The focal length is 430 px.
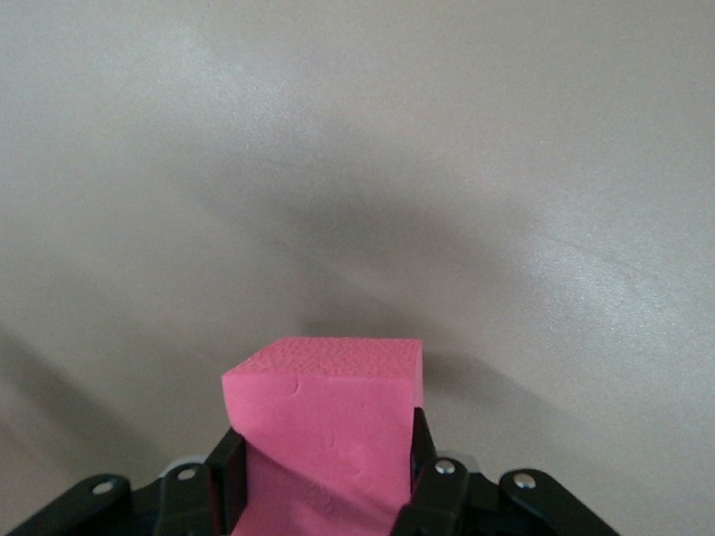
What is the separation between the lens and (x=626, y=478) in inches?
7.64

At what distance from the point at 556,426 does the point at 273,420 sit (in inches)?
5.51

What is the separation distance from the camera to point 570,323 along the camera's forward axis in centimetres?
19.7

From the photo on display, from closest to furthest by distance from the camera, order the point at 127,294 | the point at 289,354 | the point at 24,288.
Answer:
the point at 289,354 < the point at 127,294 < the point at 24,288

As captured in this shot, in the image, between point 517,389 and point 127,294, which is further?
point 127,294

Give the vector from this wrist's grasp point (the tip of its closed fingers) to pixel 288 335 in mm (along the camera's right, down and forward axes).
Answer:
(-28, -24, 70)

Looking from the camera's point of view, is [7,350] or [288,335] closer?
[288,335]

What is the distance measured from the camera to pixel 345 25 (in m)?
0.216

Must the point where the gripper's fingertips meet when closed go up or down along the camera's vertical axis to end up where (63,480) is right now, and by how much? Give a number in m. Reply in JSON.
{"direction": "down", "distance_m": 0.079}

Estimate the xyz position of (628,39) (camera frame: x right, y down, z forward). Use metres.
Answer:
(0.115, -0.099, 0.184)

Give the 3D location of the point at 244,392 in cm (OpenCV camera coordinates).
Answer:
(-3.5, 3.7, 13.1)

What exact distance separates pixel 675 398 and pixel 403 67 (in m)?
0.195

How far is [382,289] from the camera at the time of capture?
0.717 feet

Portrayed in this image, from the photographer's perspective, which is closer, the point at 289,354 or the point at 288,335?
the point at 289,354

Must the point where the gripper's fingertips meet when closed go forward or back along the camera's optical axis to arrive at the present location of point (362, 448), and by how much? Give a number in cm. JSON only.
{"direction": "back", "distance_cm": 3.5}

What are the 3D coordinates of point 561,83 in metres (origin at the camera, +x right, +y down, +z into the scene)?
(0.090, -0.084, 0.192)

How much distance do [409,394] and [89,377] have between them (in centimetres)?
23.7

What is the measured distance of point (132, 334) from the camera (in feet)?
0.853

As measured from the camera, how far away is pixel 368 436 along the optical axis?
0.128 meters

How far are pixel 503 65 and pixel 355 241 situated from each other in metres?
0.108

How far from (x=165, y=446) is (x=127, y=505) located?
173 mm

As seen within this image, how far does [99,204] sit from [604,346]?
0.941 feet

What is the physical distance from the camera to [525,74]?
0.642 ft

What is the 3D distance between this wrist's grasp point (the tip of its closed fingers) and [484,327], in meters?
0.088

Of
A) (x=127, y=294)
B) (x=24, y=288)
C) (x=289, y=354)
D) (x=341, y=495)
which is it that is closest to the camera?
(x=341, y=495)

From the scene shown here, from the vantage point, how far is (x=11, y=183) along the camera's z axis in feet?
0.911

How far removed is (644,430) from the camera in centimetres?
19.1
